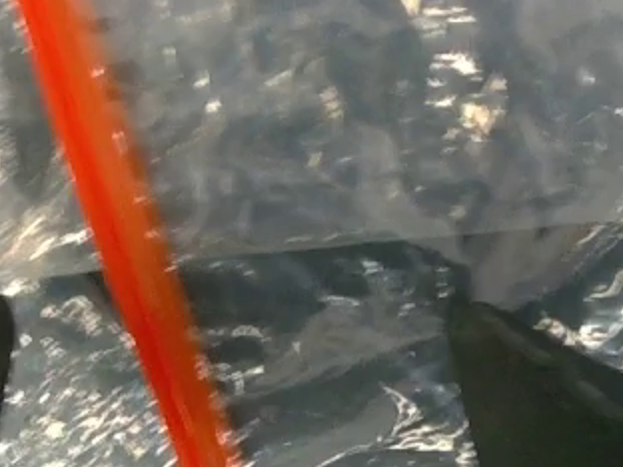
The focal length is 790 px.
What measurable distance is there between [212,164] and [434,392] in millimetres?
63

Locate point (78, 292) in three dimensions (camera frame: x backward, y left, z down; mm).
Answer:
(-156, 47, 12)

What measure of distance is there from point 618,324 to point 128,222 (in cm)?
9.6

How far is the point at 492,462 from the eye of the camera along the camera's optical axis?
0.130 m

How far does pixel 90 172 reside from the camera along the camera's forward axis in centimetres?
14.6

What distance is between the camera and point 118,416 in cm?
16.2

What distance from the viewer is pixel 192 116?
14.8 centimetres

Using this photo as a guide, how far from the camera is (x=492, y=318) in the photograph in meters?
0.135

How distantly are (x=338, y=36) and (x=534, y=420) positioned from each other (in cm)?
7.5

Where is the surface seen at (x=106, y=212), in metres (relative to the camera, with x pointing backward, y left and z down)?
(-0.147, 0.039, -0.004)

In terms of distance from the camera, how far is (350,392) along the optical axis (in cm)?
15.9

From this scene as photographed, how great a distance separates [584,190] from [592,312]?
24 millimetres

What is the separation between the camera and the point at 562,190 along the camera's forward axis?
0.489ft

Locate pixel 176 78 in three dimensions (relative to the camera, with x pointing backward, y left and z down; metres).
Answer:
(-0.147, 0.026, -0.029)

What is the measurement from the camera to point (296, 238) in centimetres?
15.3

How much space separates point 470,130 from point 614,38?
0.096ft

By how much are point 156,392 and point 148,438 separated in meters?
0.013

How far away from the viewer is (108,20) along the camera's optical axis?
144mm
